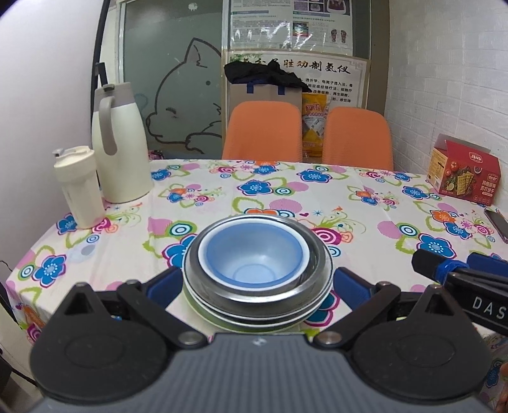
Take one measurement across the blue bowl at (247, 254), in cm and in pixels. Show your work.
Actual span ≈ 11.5 cm
Opposite edges: (198, 259), (308, 249)
Apparent span = √((308 − 198)² + (259 − 249)²) = 110 px
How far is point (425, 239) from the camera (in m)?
0.36
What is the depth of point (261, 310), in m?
0.20
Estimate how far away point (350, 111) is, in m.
1.02
